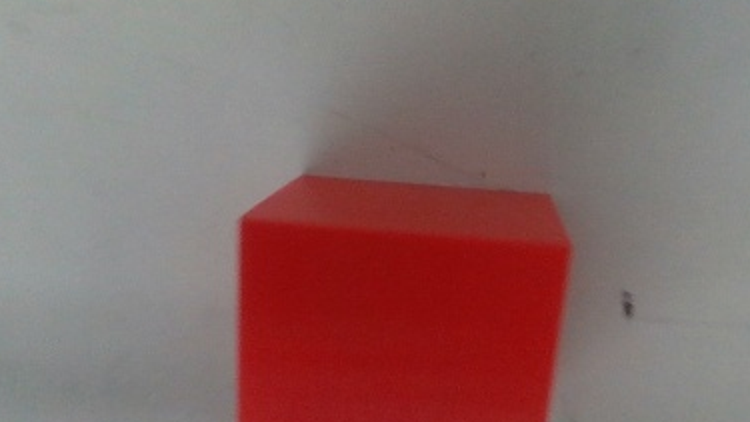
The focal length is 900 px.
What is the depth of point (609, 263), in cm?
17.7
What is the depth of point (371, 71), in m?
0.172
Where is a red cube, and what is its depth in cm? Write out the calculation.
Position in the image: (399, 355)
Edges: (238, 338), (555, 364)
Apparent size = sqrt((555 - 238)^2 + (364 - 338)^2) = 318 px
Real size ≈ 4.8 cm
Depth = focal length * real size / apparent size = 900 * 4.8 / 318 = 13.6 cm
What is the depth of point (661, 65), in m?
0.166
